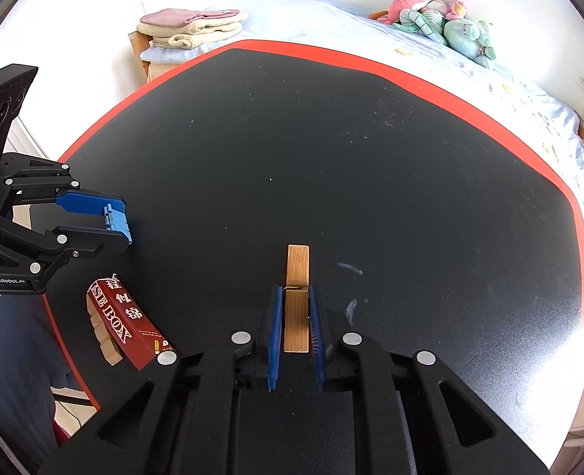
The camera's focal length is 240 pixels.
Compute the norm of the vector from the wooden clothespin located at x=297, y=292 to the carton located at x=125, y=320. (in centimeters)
Around 10 centimeters
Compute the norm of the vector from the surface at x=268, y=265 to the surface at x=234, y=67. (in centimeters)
Around 31 centimeters
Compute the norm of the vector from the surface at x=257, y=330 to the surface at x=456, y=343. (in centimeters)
Around 12 centimeters
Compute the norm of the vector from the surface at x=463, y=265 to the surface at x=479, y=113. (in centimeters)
Around 28 centimeters
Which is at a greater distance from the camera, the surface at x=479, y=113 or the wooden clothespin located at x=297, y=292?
The surface at x=479, y=113
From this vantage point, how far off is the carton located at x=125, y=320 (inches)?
Around 4 inches
